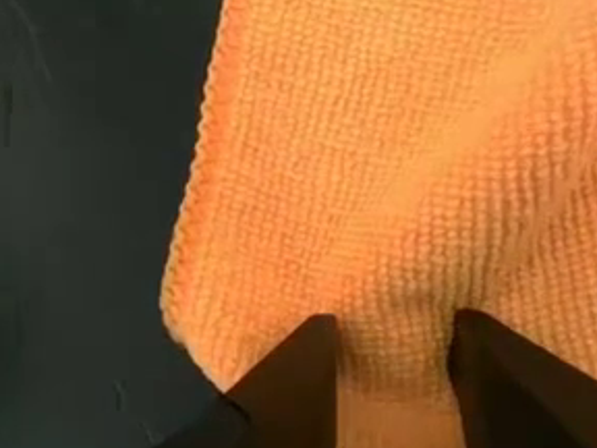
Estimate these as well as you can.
- 3D dist the point at (185, 349) to the point at (260, 5): 59 millimeters.
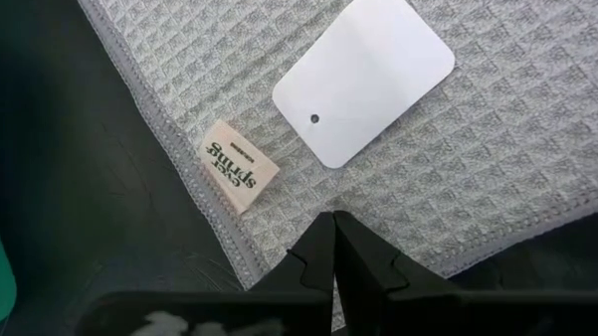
- 3D dist the point at (166, 121) to the point at (152, 57): 26 millimeters.
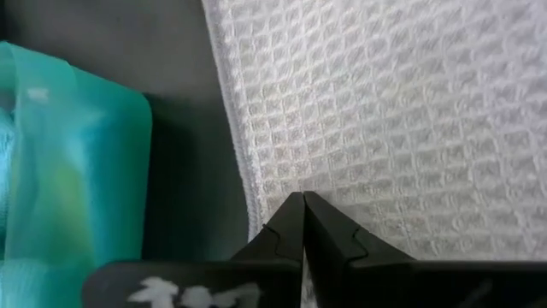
- 3D dist the point at (267, 174) to the point at (233, 155): 26 millimeters.
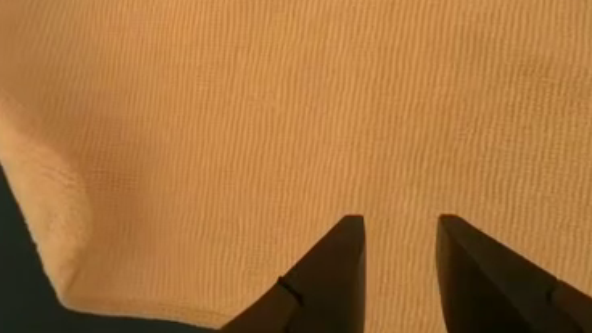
- 3D dist the point at (338, 317) to the point at (425, 283): 105 millimeters.
